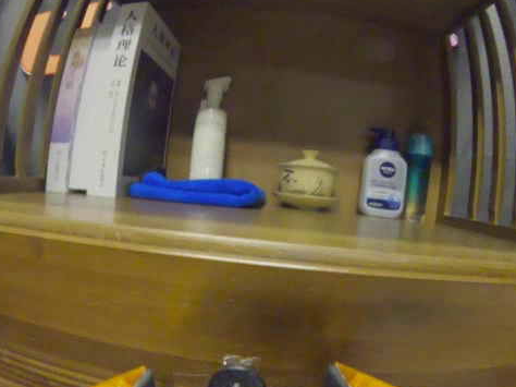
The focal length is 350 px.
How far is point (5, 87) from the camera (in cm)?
25.8
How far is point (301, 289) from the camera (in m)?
0.14
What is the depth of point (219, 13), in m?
0.46
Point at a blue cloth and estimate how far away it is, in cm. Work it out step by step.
Location: (198, 192)
Edges: (132, 184), (263, 195)
Size in pixels = sqrt((263 - 132)**2 + (195 - 184)**2) = 131 px
Physical size ~ 14.1 cm
Distance from the camera = focal length * physical size / size in pixels = 350 * 14.1 / 131 = 37.7 cm
